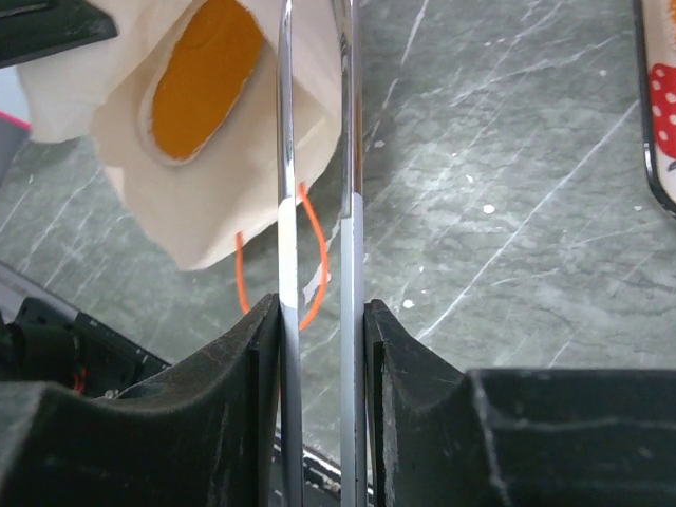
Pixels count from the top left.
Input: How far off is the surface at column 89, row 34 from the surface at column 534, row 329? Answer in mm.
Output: approximately 344 mm
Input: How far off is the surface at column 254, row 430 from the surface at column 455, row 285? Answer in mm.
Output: approximately 276 mm
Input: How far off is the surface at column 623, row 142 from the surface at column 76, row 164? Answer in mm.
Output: approximately 580 mm
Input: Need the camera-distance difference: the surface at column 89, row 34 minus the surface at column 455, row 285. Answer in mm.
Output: approximately -69 mm
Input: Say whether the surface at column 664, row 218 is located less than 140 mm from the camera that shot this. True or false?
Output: false
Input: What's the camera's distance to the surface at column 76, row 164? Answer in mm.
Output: approximately 564 mm
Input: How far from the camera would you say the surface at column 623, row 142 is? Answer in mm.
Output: approximately 320 mm
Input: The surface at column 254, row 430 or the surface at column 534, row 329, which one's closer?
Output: the surface at column 254, row 430
